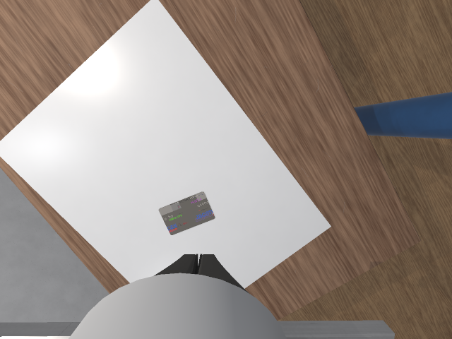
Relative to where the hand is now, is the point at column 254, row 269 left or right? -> For the point at column 254, row 269, it's right.
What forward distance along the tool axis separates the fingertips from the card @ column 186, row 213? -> 25cm more.
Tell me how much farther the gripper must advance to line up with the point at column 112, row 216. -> Approx. 26cm.
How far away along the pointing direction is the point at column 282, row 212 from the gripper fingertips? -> 25cm in the pointing direction.
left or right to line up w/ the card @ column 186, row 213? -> Left, judging by the image.
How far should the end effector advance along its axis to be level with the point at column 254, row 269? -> That'd be 26cm.
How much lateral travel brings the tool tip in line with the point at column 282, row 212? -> About 12cm right, I think.
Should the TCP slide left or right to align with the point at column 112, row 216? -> That's left.
